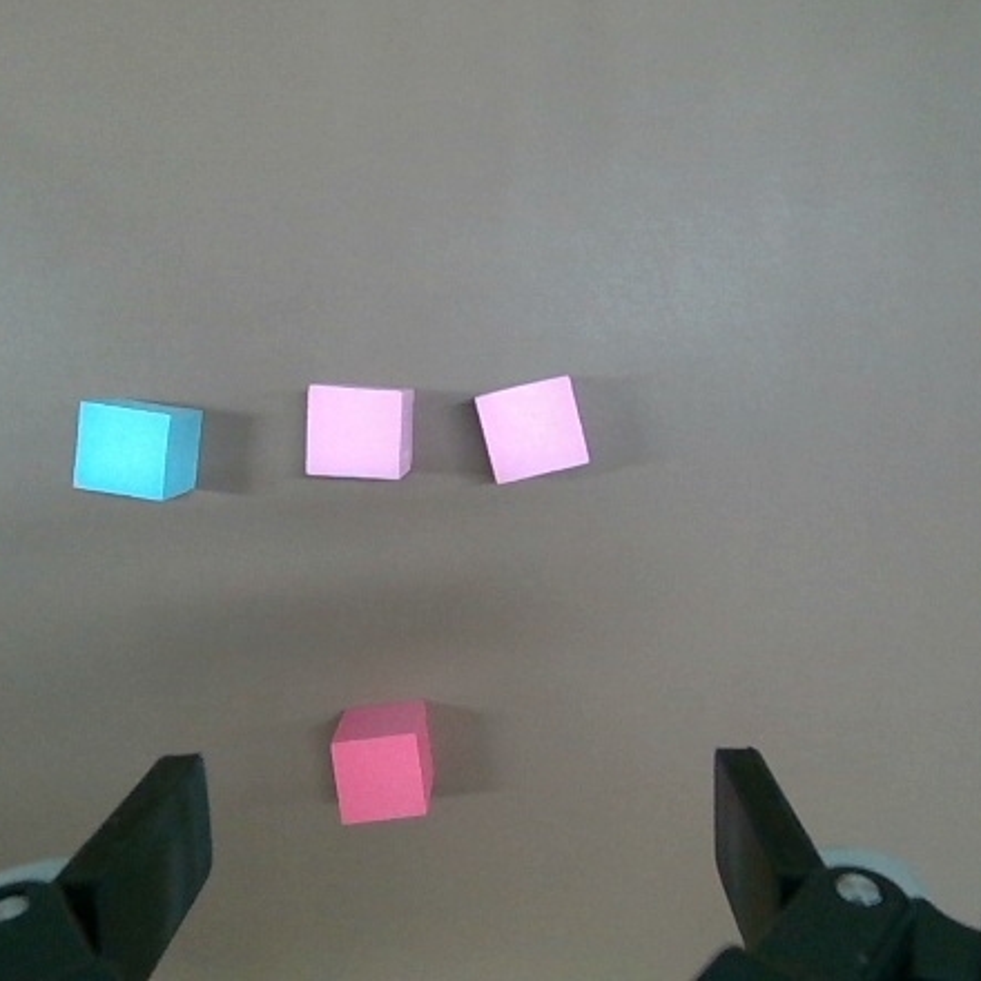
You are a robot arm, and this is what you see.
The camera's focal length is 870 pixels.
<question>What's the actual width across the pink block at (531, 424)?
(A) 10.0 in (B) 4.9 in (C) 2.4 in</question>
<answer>(C) 2.4 in</answer>
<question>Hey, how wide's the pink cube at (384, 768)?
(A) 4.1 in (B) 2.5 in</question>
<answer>(B) 2.5 in</answer>
